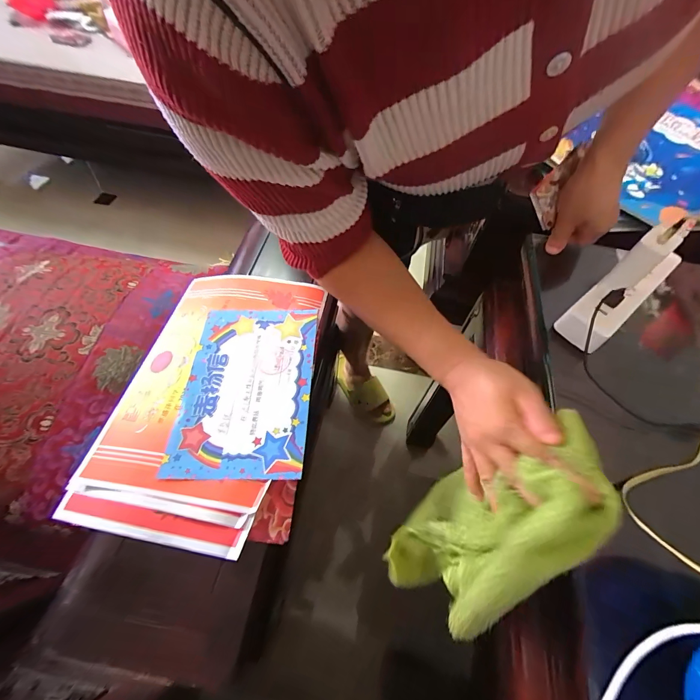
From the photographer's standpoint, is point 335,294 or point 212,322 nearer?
point 335,294

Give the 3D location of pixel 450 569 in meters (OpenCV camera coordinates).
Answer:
(0.082, 0.179, 0.282)

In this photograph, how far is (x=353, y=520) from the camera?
1.62 metres

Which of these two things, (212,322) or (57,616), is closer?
(57,616)

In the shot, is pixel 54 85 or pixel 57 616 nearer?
pixel 57 616

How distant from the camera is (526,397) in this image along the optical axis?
0.927 feet

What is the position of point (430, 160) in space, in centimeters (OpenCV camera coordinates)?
(5.8, -13.7, 24.6)

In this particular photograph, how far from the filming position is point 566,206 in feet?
1.31

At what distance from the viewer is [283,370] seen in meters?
0.40

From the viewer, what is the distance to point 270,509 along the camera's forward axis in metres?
0.34

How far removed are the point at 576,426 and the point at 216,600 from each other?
1.086 ft

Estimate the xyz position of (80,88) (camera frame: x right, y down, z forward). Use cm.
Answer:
(-71.5, -69.3, 91.0)

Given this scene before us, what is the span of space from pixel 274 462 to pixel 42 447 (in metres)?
0.33

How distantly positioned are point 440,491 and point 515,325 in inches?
9.47

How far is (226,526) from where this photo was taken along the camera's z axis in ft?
1.06

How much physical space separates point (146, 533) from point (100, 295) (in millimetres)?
400

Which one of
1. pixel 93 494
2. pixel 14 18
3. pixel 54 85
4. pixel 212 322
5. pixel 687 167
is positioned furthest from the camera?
pixel 14 18

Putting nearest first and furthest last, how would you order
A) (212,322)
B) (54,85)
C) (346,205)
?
(346,205)
(212,322)
(54,85)

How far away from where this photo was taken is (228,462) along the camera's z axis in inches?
13.73

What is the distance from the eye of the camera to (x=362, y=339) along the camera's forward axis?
0.90 m

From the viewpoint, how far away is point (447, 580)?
0.28 m

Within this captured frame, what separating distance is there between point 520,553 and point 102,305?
615mm

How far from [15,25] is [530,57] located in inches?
62.32
